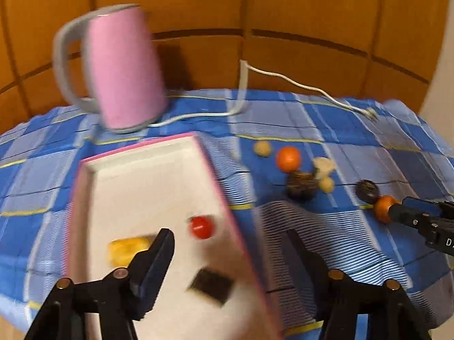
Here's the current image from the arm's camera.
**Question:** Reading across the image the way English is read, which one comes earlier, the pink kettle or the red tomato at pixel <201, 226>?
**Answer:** the pink kettle

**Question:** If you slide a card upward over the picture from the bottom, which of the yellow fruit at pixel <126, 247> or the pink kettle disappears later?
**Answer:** the pink kettle

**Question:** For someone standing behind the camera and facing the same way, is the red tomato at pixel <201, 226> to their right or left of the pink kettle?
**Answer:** right

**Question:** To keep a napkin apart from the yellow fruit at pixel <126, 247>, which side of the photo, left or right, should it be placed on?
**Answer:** right

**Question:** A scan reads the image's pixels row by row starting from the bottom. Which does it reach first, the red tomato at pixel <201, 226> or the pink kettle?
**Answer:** the red tomato

